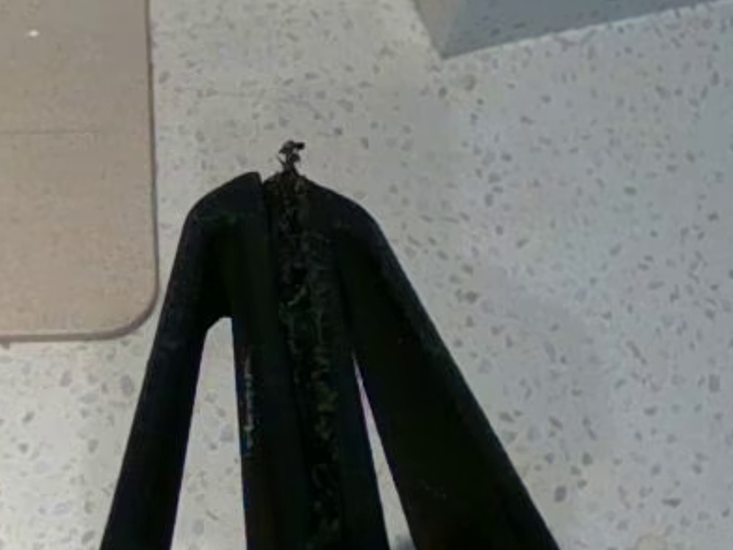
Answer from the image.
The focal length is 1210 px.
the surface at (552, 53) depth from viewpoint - 37 cm
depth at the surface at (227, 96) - 35 cm
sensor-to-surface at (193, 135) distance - 34 cm
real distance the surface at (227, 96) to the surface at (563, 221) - 10 cm
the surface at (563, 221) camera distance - 35 cm
